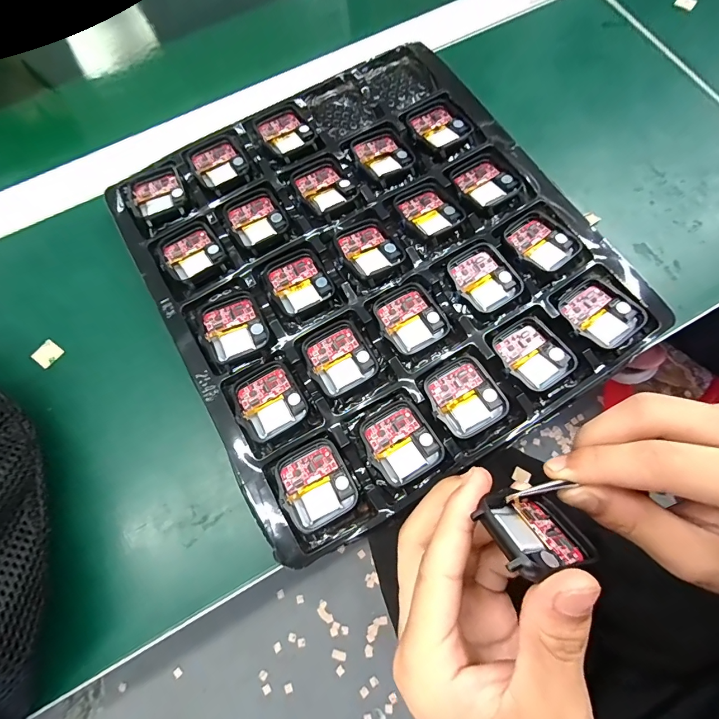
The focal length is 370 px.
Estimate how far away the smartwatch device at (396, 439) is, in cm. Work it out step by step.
Edges: (376, 415), (422, 474)
Actual size: about 4.2 cm
Apparent size = sqrt((422 - 376)^2 + (474 - 415)^2) = 75 px
Distance from the camera = focal length * actual size / apparent size = 370 * 4.2 / 75 = 20.7 cm
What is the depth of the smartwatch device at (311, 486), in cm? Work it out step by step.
Edges: (293, 455), (331, 522)
Actual size: about 4.2 cm
Apparent size = sqrt((331 - 293)^2 + (522 - 455)^2) = 77 px
Distance from the camera = focal length * actual size / apparent size = 370 * 4.2 / 77 = 20.2 cm
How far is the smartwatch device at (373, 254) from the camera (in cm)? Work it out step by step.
Edges: (347, 261), (389, 239)
Actual size: about 3.1 cm
Apparent size = sqrt((389 - 347)^2 + (261 - 239)^2) = 47 px
Distance from the camera = focal length * actual size / apparent size = 370 * 3.1 / 47 = 24.4 cm
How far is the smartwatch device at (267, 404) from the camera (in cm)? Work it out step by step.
Edges: (242, 419), (296, 387)
Actual size: about 3.7 cm
Apparent size = sqrt((296 - 242)^2 + (419 - 387)^2) = 63 px
Distance from the camera = focal length * actual size / apparent size = 370 * 3.7 / 63 = 21.7 cm
